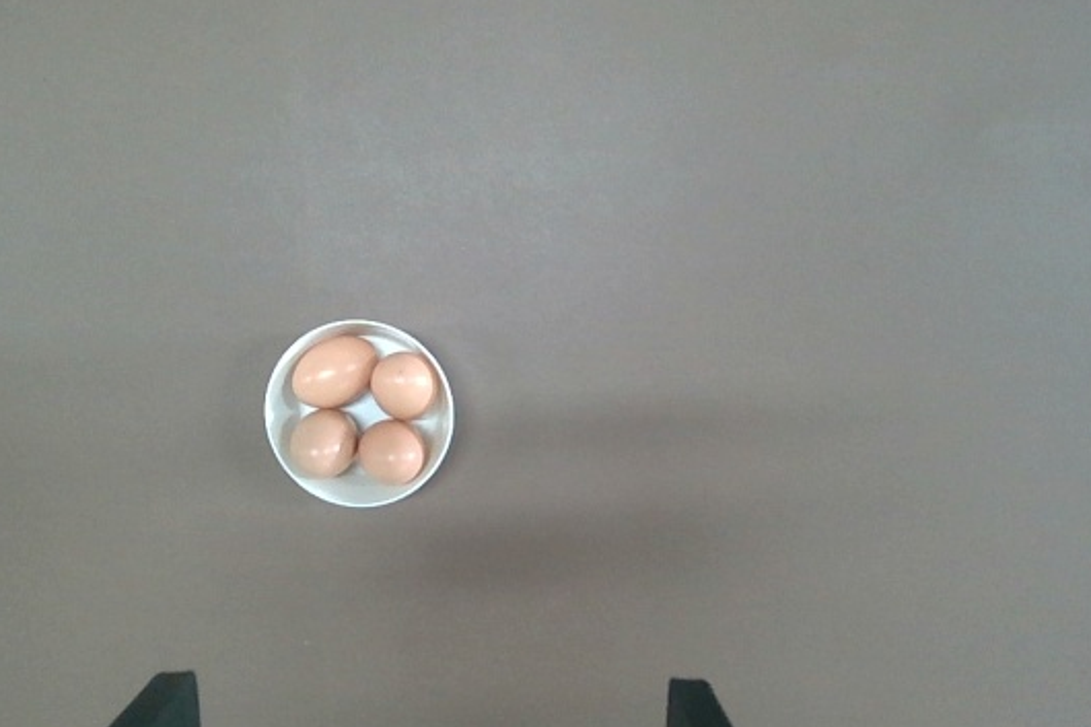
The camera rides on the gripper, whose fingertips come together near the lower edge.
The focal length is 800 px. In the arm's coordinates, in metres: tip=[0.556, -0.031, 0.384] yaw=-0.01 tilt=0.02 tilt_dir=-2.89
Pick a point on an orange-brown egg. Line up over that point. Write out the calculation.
Orange-brown egg: at (402, 382)
Spot straight below the gripper: (484, 425)
Error right in the picture ≈ -0.049 m
Error up in the picture ≈ 0.036 m
Picture right, in the arm's axes = (cos(yaw), sin(yaw)) = (cos(-0.01), sin(-0.01)) = (1.000, -0.010)
Picture up, in the arm's axes = (-sin(yaw), cos(yaw)) = (0.010, 1.000)
Move = error right × picture right + error up × picture up = -0.049 × (1.000, -0.010) + 0.036 × (0.010, 1.000) = (-0.049, 0.036) m
Goal = tip + move = (0.556, -0.031) + (-0.049, 0.036) = (0.507, 0.005) m
Distance to move = √((-0.049)² + 0.036²) = 0.061 m
Lined up to begin with (within 0.02 m)? 0.061 ≥ 0.02, so no
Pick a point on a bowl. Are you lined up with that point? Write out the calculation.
Bowl: at (353, 487)
Spot straight below the gripper: (484, 425)
Error right in the picture ≈ -0.084 m
Error up in the picture ≈ -0.033 m
Picture right, in the arm's axes = (cos(yaw), sin(yaw)) = (cos(-0.01), sin(-0.01)) = (1.000, -0.010)
Picture up, in the arm's axes = (-sin(yaw), cos(yaw)) = (0.010, 1.000)
Move = error right × picture right + error up × picture up = -0.084 × (1.000, -0.010) + (-0.033) × (0.010, 1.000) = (-0.084, -0.032) m
Goal = tip + move = (0.556, -0.031) + (-0.084, -0.032) = (0.472, -0.063) m
Distance to move = √((-0.084)² + (-0.032)²) = 0.090 m
Lined up (within 0.02 m)? 0.090 ≥ 0.02, so no
